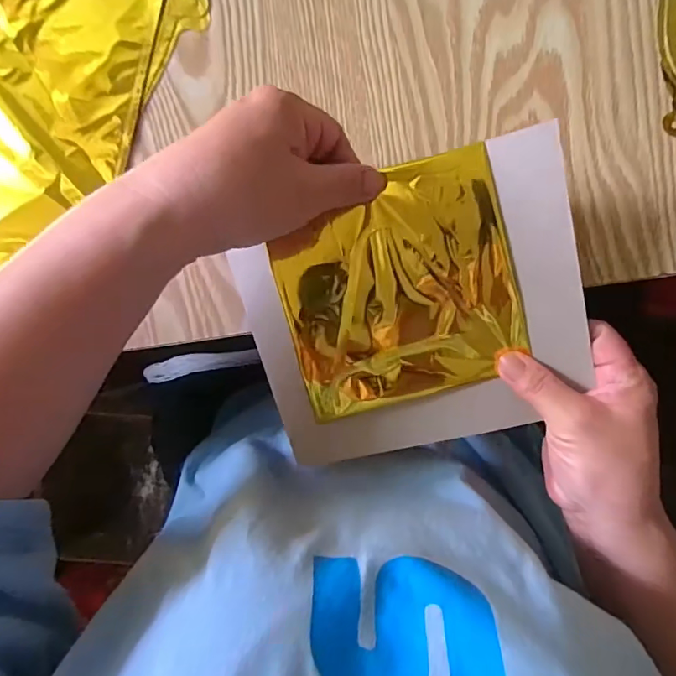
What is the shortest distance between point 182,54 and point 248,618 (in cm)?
32.3

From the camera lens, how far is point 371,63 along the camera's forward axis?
321 millimetres

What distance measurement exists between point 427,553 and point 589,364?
0.14 meters

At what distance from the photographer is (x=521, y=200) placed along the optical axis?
0.874ft

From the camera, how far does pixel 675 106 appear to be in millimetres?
306

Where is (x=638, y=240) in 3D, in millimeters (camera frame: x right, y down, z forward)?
(187, -60, 307)

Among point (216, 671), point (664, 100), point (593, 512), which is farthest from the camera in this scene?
point (664, 100)

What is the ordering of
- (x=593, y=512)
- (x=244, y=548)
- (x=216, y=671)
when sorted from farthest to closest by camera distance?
(x=593, y=512)
(x=244, y=548)
(x=216, y=671)

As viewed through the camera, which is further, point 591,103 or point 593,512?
point 591,103

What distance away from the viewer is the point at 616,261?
0.31 m

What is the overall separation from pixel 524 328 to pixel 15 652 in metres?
0.29

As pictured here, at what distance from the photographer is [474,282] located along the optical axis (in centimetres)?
28.6

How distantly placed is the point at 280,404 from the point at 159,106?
203 millimetres

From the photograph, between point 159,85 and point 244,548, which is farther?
point 159,85

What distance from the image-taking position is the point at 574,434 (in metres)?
0.26

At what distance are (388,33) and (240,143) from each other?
0.527ft

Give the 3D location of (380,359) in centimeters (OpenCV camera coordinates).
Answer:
(2.6, 1.3, 30.3)

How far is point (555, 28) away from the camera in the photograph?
31.1 centimetres

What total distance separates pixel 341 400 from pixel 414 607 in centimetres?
13.0

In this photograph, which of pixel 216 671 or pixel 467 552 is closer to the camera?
pixel 216 671

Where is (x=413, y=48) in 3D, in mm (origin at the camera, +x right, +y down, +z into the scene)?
(47, -177, 318)

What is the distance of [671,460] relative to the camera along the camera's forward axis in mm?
665

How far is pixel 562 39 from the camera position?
31.1 cm
